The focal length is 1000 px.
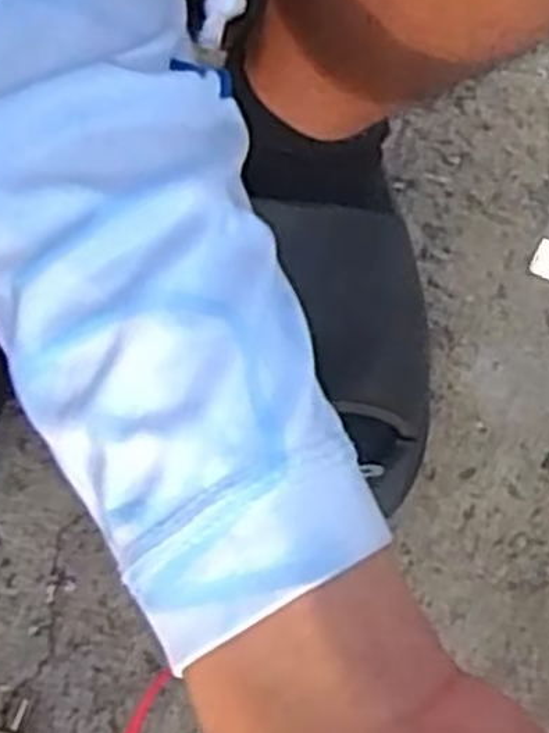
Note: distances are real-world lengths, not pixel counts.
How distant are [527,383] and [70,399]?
299 millimetres

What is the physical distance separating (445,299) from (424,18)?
254mm

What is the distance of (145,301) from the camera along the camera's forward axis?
0.210m

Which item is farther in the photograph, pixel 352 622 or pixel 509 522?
pixel 509 522

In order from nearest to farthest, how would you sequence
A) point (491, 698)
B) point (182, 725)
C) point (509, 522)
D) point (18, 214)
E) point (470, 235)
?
point (491, 698) < point (18, 214) < point (182, 725) < point (509, 522) < point (470, 235)

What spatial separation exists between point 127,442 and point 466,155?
40.7cm

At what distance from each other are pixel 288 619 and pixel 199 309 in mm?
67

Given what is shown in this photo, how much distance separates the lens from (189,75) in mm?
237

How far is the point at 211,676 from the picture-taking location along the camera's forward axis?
7.53 inches

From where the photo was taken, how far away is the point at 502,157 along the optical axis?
0.562 m

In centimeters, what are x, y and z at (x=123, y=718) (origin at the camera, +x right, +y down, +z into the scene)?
(-5.7, 13.3, 37.6)

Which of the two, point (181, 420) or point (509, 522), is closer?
point (181, 420)

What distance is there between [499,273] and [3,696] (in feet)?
1.001

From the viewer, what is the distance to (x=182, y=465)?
20.1 cm

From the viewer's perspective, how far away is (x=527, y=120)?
578 millimetres

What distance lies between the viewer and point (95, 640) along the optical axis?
39.3cm

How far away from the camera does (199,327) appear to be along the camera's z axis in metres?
0.211

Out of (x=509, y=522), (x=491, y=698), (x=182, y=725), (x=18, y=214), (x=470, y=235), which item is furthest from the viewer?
(x=470, y=235)

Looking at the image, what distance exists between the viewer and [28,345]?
217mm

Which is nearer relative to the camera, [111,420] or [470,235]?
[111,420]

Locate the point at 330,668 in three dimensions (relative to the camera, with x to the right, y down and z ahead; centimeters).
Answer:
(1.0, 5.7, 18.5)

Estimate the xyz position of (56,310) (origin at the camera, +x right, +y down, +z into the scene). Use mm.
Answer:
(-44, -11, 213)

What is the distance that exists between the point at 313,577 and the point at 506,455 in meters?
0.268
